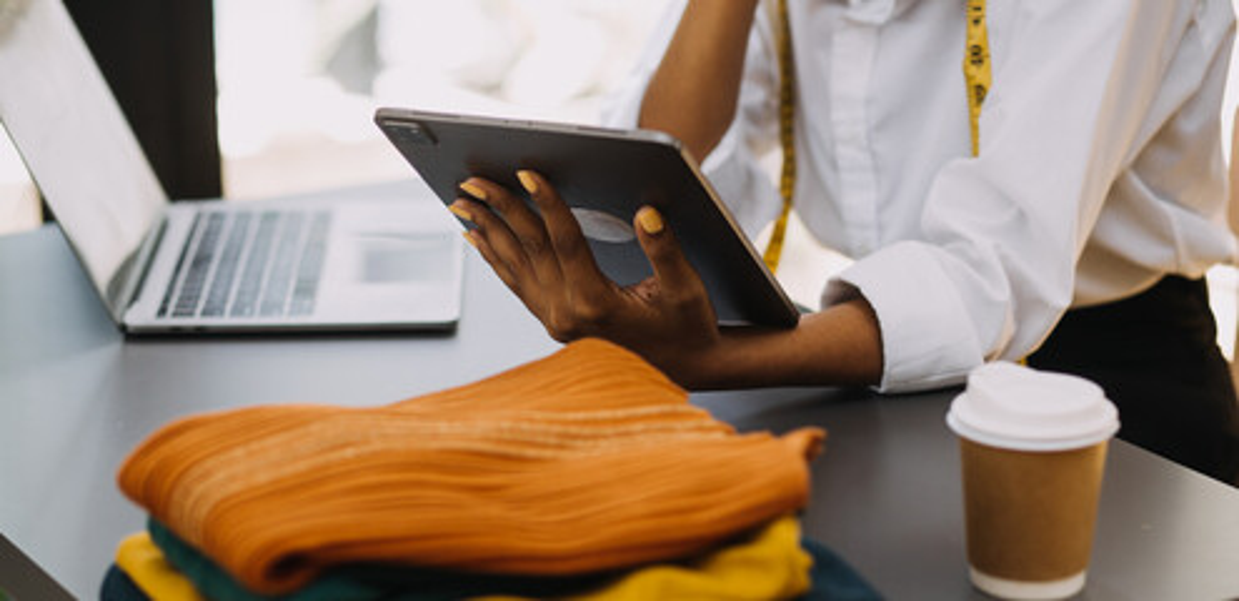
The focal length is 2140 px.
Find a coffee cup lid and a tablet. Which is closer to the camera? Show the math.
Coffee cup lid: at (1032, 409), depth: about 106.7 cm
Tablet: at (601, 194), depth: about 130.8 cm
Compare the depths: 106.7 < 130.8
Closer: coffee cup lid
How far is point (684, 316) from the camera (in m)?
1.375
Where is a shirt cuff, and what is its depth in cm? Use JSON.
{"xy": [912, 319], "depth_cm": 144.5}
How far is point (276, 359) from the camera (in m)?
1.542
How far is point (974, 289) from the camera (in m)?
1.474
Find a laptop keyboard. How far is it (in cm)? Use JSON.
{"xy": [249, 264], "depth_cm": 173.6}
